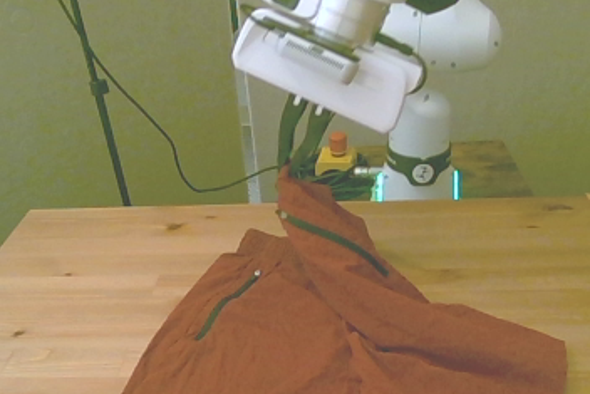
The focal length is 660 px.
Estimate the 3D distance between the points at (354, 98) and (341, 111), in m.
0.021
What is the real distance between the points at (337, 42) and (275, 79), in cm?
8.5
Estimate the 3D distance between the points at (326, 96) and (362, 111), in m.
0.045
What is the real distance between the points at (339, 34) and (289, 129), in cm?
13.0
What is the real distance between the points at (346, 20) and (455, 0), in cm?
16.2
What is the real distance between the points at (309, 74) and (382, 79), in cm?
8.3
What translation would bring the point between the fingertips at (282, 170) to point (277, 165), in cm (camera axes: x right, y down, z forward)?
-0.5, -0.4, -1.3
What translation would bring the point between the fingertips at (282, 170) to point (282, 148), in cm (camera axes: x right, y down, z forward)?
0.1, -2.3, -2.2
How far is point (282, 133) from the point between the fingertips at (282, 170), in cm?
4.9
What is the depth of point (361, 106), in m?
0.726
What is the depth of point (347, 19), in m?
0.676
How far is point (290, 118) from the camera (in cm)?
75.9
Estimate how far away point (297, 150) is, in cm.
77.0
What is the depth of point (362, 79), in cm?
71.9
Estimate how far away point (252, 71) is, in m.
0.744
